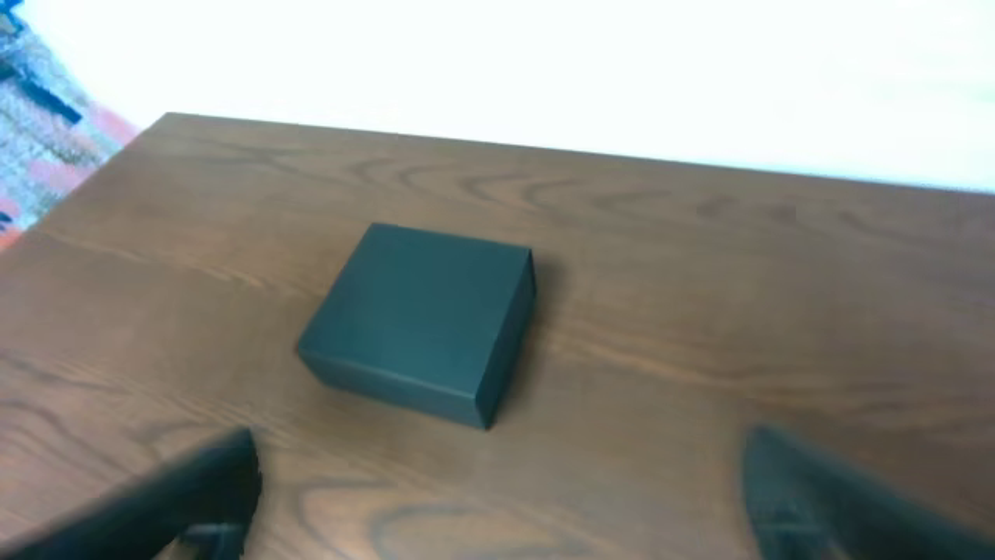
Along the approach vector, what's the offset from the TCP to the box at x=415, y=329?
36.8 cm
what sideways move puts the gripper in line with the box at x=415, y=329?
left: 8.0 cm
